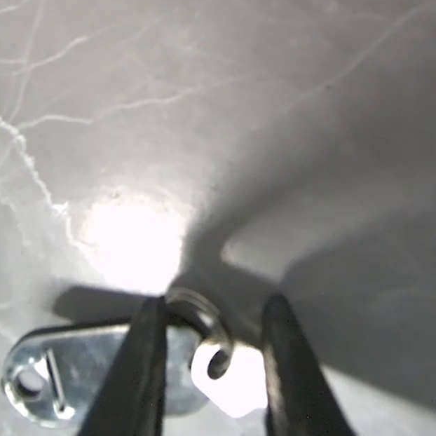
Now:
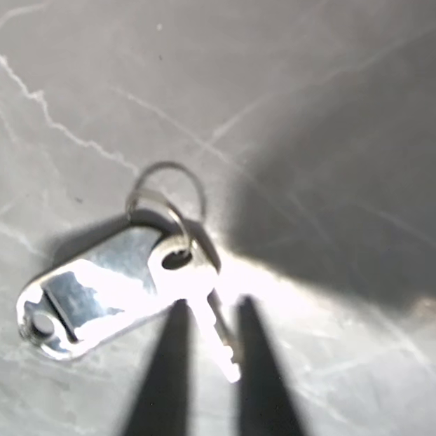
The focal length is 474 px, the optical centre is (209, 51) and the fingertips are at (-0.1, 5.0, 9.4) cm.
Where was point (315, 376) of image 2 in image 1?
out of view
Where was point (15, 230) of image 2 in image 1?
[8, 328]
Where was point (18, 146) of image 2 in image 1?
[29, 251]
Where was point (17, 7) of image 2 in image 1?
[56, 113]
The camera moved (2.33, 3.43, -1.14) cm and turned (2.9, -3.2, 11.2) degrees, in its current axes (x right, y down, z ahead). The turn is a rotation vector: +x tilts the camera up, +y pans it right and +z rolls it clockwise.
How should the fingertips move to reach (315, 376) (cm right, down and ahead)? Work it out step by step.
Match in image 1: out of view, so can't triangulate
Estimated depth ≈ 10.8 cm
Right of the camera ≈ 2.4 cm
Down from the camera ≈ 7.0 cm
From the fingertips = (right, down, depth) − fingertips = (2.4, 7.0, 10.8) − (-0.1, 5.0, 9.4) = (2.5, 2.0, 1.4) cm
Is that point where the fingertips would close? no
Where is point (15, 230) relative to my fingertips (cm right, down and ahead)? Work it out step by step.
Match in image 1: (8, 328)
Lens distortion: small
Corrected for the turn = (8, 328) rotated by (-2.9, 3.2, -11.2) degrees = (92, 388)
Disparity in y = 388 − 230 = 158 px
Pixels from centre = 388 − 51 = 337 px
Depth = (focal length × move down − pixels from centre × move ahead) ÷ disparity = (474 × 3.43 − 337 × (-1.14)) ÷ 158 = (1625.82 − (-384.18)) ÷ 158 = 2010 ÷ 158 = 12.7 cm
Right of the camera ≈ -5.2 cm
Down from the camera ≈ 4.5 cm
From the fingertips = (right, down, depth) − fingertips = (-5.2, 4.5, 12.7) − (-0.1, 5.0, 9.4) = (-5.1, -0.5, 3.3) cm
Is that point where the fingertips would close? no
